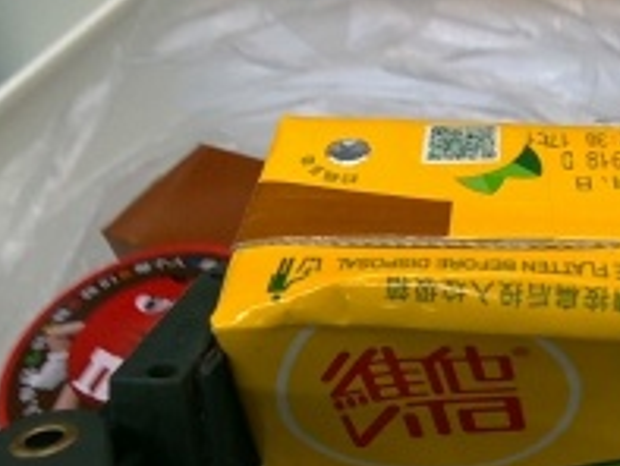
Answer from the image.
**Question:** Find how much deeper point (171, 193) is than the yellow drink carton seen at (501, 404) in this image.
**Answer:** roughly 5.8 inches

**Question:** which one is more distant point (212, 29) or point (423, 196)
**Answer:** point (212, 29)

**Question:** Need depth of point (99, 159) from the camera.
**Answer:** roughly 8.7 inches

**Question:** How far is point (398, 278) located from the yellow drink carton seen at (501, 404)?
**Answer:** roughly 0.7 inches

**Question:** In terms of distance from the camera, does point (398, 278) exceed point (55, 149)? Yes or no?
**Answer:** no

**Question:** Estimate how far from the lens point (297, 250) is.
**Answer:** roughly 3.1 inches

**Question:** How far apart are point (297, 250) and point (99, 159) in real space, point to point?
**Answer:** roughly 6.2 inches

